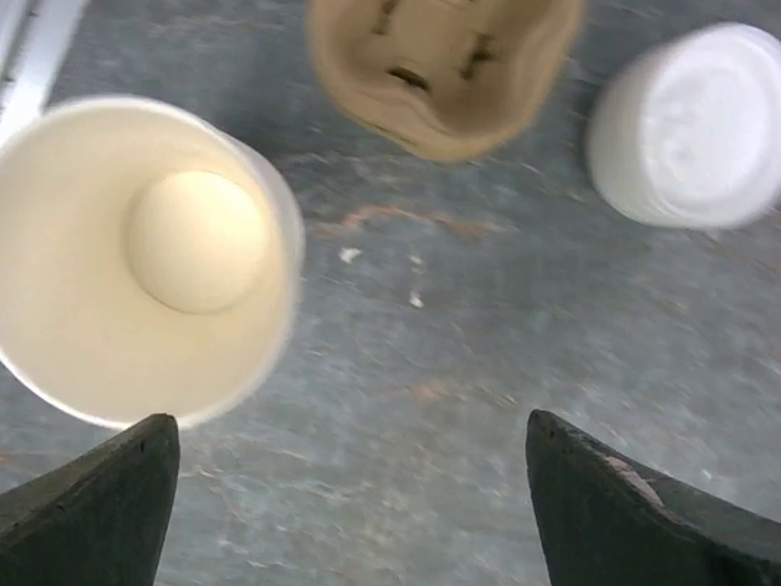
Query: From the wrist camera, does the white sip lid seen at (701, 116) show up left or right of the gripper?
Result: Right
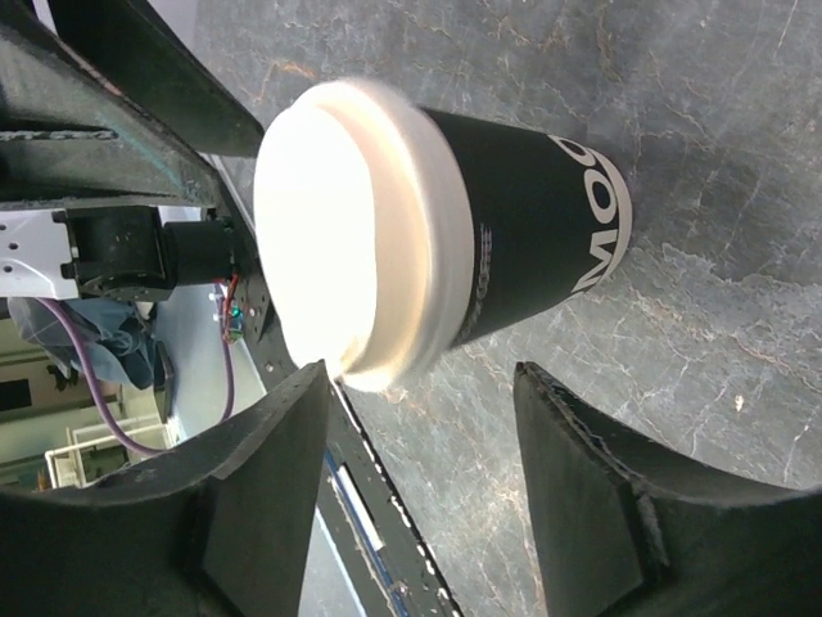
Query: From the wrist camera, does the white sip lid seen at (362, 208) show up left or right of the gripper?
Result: Left
